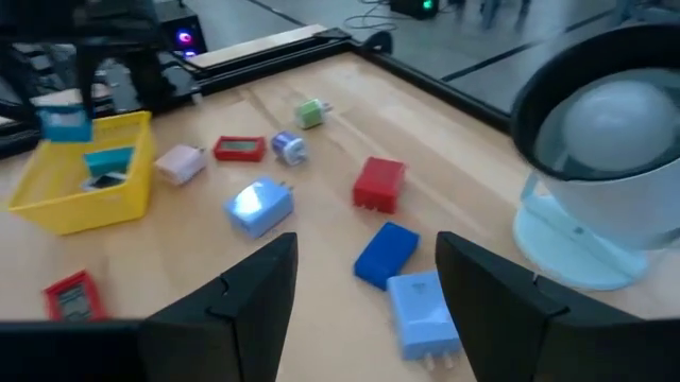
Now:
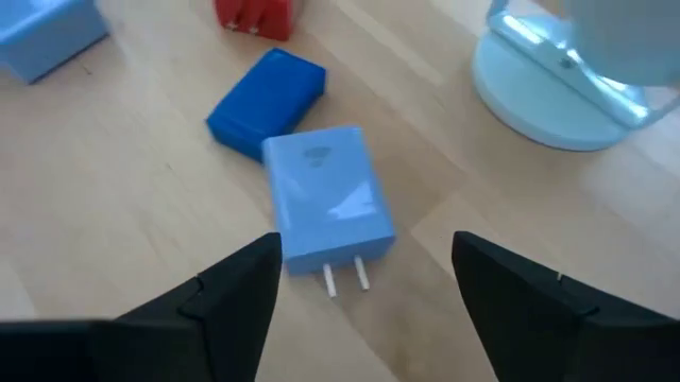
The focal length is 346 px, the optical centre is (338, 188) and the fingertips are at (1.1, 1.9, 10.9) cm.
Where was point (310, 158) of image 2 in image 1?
[414, 289]
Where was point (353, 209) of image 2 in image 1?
[440, 319]
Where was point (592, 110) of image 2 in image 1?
[601, 263]
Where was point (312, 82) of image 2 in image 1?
[411, 242]
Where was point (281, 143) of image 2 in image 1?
[398, 280]
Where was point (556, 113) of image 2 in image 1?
[574, 264]
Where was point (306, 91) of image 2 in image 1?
[408, 248]
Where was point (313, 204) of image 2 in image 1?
[417, 315]
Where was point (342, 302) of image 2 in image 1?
[435, 376]
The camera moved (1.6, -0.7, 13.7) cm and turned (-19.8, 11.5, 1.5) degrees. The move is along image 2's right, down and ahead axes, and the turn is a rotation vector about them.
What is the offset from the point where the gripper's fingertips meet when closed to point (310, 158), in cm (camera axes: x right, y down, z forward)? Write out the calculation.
Same point in image 1: (414, 289)
Lens distortion: small
With the camera's turn undone = (414, 289) rotated by (19.8, -11.5, -1.5) degrees = (342, 164)
Parallax in x = 342 - 310 = 32 px
Pixels from centre = 342 - 338 = 4 px
Depth = (focal length · move right - pixels from centre · move ahead) / parallax = (346 · 1.6 - 4 · 13.7) / 32 = (553.6 - 54.8) / 32 = 498.8 / 32 = 15.6 cm
Right of the camera = (x - centre x) · depth / focal length = (310 - 338) · 15.6 / 346 = -1.3 cm
Down from the camera = (y - centre y) · depth / focal length = (158 - 188) · 15.6 / 346 = -1.4 cm
From the fingertips = (right, down, depth) - fingertips = (-1.3, -1.4, 15.6) - (1.1, 1.9, 10.9) = (-2.4, -3.3, 4.7) cm
Between the fingers? no
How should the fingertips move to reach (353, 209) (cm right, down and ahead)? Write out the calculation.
Same point in image 1: (440, 319)
Lens distortion: small
With the camera's turn undone = (440, 319) rotated by (19.8, -11.5, -1.5) degrees = (365, 189)
Parallax in y = 189 - 209 = -20 px
Pixels from centre = 189 - 188 = 1 px
Depth = (focal length · move down - pixels from centre · move ahead) / parallax = (346 · (-0.7) - 1 · 13.7) / (-20) = (-242.2 - 13.7) / (-20) = -255.9 / (-20) = 12.8 cm
Right of the camera = (x - centre x) · depth / focal length = (353 - 338) · 12.8 / 346 = 0.6 cm
Down from the camera = (y - centre y) · depth / focal length = (209 - 188) · 12.8 / 346 = 0.8 cm
From the fingertips = (right, down, depth) - fingertips = (0.6, 0.8, 12.8) - (1.1, 1.9, 10.9) = (-0.5, -1.1, 1.9) cm
Between the fingers? no
